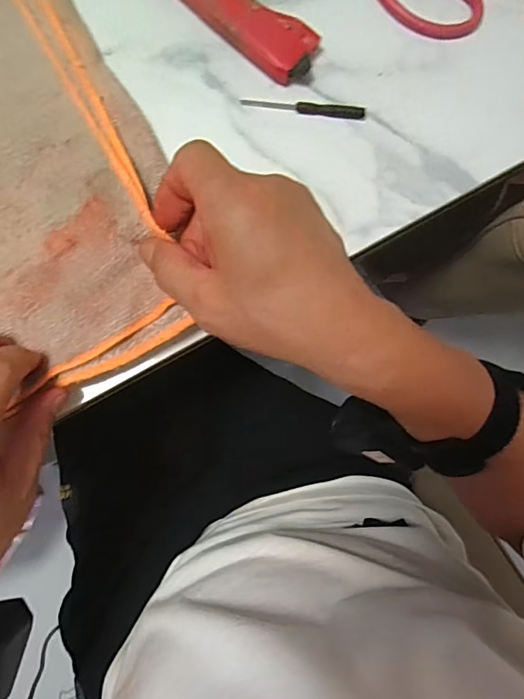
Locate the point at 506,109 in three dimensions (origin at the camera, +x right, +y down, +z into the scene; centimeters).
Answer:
(16.9, -16.6, 34.0)

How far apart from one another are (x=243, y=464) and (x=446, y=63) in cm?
36.5

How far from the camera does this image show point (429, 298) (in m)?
0.589

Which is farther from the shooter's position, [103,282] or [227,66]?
[227,66]

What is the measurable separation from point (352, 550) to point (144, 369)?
0.202m

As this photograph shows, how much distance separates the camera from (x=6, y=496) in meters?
0.244

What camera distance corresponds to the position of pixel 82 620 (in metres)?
0.442

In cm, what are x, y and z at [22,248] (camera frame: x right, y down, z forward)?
(-14.2, -6.0, 29.2)

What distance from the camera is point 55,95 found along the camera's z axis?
304mm

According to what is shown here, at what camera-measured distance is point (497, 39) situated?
0.347 m

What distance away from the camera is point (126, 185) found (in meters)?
0.285

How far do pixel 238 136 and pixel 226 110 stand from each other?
1.9cm

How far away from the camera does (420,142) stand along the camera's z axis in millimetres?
334

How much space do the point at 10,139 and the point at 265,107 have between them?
161 millimetres

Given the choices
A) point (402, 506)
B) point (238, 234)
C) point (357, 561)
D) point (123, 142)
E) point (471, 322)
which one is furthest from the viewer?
point (471, 322)

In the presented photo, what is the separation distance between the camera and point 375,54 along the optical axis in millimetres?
337

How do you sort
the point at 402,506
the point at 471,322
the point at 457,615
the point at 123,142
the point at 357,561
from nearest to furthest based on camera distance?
the point at 457,615 < the point at 123,142 < the point at 357,561 < the point at 402,506 < the point at 471,322

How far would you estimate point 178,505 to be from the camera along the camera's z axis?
1.441 feet

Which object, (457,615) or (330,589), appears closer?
(457,615)

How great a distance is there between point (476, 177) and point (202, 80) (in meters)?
0.194

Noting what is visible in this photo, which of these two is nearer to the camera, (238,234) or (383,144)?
(238,234)

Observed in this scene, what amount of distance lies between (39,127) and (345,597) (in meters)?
0.352

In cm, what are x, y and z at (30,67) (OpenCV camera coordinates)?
(-14.3, -17.4, 30.5)
